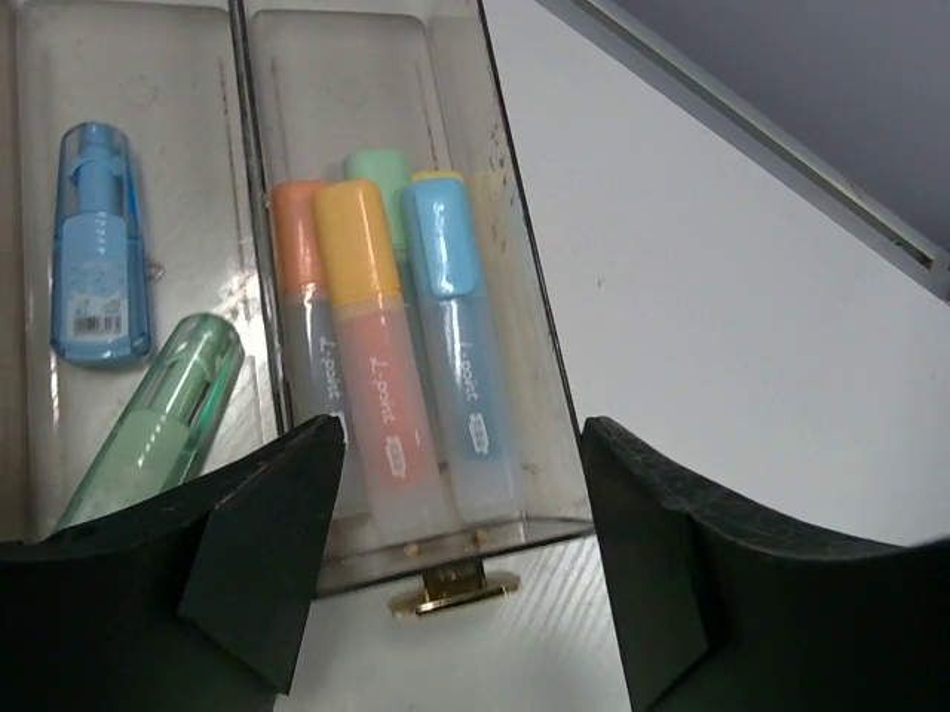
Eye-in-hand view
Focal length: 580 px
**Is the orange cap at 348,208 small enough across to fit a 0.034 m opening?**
yes

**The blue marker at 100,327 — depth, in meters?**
0.176 m

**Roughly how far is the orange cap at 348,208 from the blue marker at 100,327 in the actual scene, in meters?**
0.084 m

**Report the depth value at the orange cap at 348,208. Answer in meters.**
0.187 m

